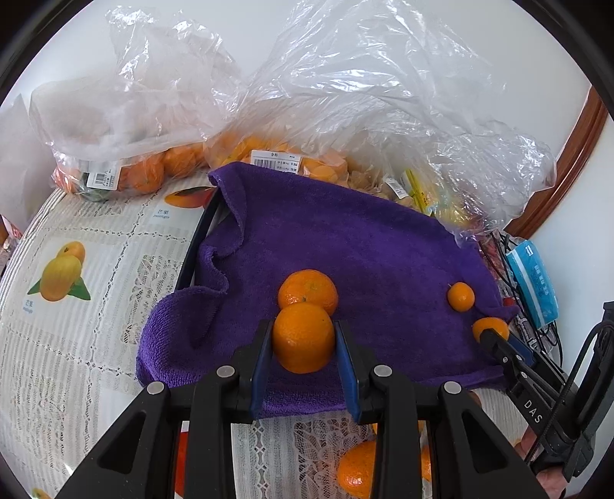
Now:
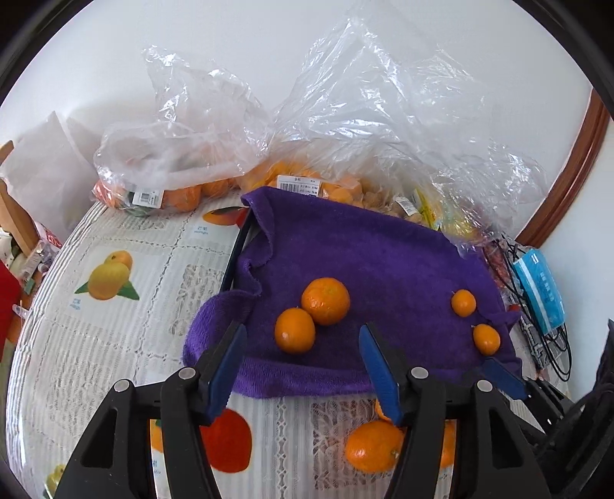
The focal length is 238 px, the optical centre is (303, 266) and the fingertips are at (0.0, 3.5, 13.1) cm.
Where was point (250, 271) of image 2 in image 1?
[213, 263]
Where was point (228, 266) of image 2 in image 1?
[187, 257]
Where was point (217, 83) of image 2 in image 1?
[183, 38]
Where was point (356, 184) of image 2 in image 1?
[342, 161]
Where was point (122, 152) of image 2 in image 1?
[70, 120]
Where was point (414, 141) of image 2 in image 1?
[426, 99]
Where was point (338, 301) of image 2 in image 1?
[323, 298]
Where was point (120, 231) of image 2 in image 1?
[76, 219]
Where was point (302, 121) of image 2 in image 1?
[282, 76]
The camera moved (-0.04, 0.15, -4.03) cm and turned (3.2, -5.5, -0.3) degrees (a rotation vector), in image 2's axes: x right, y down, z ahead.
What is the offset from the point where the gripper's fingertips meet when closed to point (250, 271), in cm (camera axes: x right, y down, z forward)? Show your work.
Same point in image 1: (213, 263)
Lens distortion: too large to triangulate
Estimated depth ≈ 20.9 cm
Right of the camera ≈ -4.8 cm
Down from the camera ≈ 0.5 cm
From the fingertips = (right, down, depth) − fingertips = (-4.8, 0.5, 20.9) − (0.0, 3.5, 13.1) = (-4.8, -3.0, 7.8) cm
Is that point where the fingertips would close? no
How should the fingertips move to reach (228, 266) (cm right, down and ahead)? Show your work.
Same point in image 1: (187, 257)
Lens distortion: too large to triangulate
Estimated depth ≈ 18.8 cm
Right of the camera ≈ -6.1 cm
Down from the camera ≈ 0.0 cm
From the fingertips = (right, down, depth) − fingertips = (-6.1, 0.0, 18.8) − (0.0, 3.5, 13.1) = (-6.1, -3.5, 5.7) cm
Is that point where the fingertips would close? no
